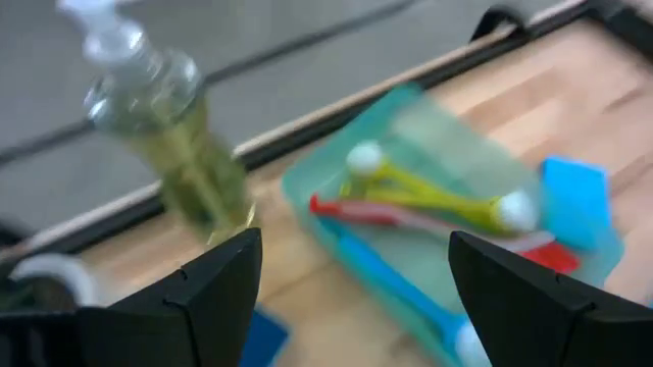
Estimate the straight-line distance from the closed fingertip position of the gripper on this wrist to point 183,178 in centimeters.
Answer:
17.2

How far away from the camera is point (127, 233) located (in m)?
0.348

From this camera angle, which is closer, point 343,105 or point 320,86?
point 343,105

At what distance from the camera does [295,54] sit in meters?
1.706

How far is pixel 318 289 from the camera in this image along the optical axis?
1.061 feet

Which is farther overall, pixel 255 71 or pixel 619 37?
pixel 255 71

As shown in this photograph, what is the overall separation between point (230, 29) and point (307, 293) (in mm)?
1842

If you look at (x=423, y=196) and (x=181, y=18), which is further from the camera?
(x=181, y=18)

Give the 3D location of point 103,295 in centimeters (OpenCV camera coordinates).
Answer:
(-18.1, 8.7, 26.2)

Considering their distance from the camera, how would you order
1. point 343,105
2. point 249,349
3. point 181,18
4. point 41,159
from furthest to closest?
point 181,18, point 41,159, point 343,105, point 249,349

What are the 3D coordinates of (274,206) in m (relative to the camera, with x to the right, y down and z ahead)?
(-0.060, 0.022, 0.365)

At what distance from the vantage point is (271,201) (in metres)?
0.367

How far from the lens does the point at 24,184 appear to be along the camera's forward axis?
1327 millimetres

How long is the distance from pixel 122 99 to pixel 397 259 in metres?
0.272

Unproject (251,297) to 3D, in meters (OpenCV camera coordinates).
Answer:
(-0.023, 0.032, 0.096)

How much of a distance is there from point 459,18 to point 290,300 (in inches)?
79.00

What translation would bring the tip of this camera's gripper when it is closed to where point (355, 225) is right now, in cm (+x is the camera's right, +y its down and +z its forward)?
(1.8, 2.3, 24.5)

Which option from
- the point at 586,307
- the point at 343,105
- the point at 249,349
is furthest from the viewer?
the point at 343,105

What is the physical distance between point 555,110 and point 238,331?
1.624 feet

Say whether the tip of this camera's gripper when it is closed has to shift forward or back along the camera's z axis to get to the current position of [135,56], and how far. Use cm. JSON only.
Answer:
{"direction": "forward", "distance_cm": 5.0}

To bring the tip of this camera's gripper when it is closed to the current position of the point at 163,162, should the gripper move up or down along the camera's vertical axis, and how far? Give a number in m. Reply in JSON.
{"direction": "up", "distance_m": 0.035}

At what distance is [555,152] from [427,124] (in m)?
0.159

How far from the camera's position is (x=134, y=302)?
0.061 meters

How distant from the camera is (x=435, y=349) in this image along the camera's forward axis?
293mm

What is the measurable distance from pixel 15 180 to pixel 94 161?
0.301m

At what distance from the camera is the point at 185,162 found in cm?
21.9

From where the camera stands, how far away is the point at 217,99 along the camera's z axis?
1.564 metres
